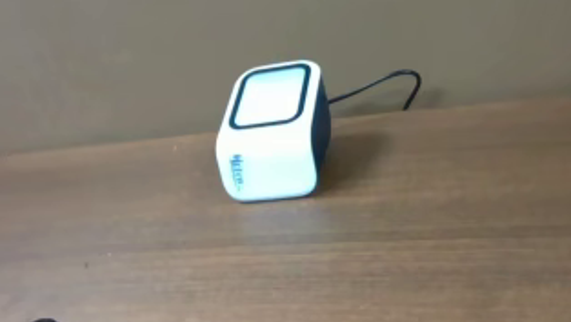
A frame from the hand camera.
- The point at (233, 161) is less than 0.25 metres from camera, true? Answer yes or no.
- no
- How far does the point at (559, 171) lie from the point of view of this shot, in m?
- about 0.451 metres
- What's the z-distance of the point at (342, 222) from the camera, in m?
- about 0.473 metres
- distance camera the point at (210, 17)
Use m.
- about 0.668 metres
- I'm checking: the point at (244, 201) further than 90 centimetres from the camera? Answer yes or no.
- no
